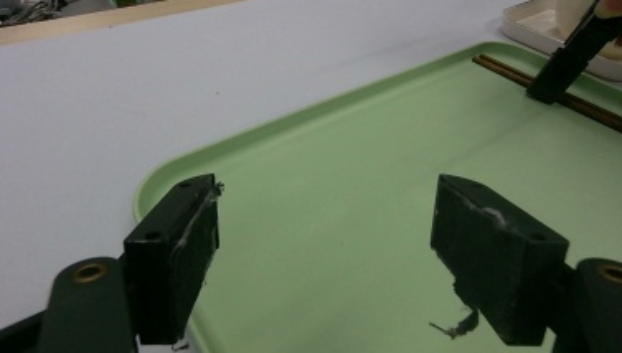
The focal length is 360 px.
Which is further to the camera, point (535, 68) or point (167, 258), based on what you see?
point (535, 68)

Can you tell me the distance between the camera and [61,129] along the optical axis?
240mm

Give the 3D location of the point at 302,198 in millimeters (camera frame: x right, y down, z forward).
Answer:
(-5, 13, 212)

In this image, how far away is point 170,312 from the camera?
0.07 meters

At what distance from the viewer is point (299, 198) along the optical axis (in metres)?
0.21

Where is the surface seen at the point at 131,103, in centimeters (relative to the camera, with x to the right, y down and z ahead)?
(-13.7, -5.6, 26.6)

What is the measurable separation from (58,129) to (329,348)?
228mm

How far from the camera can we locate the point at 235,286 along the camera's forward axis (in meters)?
0.17

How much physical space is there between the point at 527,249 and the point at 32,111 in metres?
0.31

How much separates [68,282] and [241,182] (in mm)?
157

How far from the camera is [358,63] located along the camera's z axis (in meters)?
0.34

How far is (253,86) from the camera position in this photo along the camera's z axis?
294mm

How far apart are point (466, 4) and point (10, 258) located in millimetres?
535

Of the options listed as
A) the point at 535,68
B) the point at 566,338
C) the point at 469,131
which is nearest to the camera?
the point at 566,338

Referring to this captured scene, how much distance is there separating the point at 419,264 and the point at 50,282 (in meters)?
0.18

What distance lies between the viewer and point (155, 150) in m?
0.23

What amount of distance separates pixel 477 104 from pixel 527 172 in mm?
79

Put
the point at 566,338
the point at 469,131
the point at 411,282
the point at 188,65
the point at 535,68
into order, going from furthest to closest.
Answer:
the point at 535,68 > the point at 188,65 > the point at 469,131 > the point at 411,282 > the point at 566,338

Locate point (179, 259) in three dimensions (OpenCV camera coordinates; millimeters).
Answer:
(-26, 17, 70)

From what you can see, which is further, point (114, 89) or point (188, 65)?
point (188, 65)

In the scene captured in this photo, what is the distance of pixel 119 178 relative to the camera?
213 millimetres

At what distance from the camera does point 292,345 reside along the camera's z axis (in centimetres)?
15.4

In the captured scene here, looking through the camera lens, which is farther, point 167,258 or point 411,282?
point 411,282
